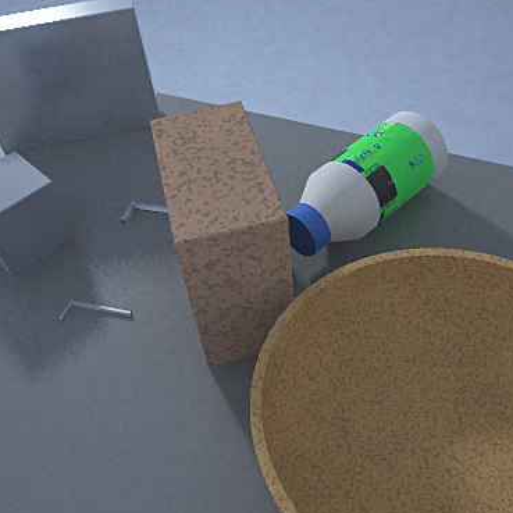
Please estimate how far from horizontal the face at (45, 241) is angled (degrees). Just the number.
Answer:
90
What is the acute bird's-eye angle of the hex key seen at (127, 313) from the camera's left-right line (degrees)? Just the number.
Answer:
16
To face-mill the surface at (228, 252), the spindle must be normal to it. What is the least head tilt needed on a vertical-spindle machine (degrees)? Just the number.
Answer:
90
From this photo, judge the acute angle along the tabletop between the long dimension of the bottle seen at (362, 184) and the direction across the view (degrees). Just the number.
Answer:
43
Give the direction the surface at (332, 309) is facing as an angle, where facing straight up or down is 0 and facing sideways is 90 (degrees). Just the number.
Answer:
67
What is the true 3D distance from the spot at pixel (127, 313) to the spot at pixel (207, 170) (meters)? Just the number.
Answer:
0.12
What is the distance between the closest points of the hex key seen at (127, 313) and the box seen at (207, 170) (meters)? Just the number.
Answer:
0.04
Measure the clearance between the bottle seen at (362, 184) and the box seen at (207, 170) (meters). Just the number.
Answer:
0.01
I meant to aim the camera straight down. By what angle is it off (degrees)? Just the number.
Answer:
43
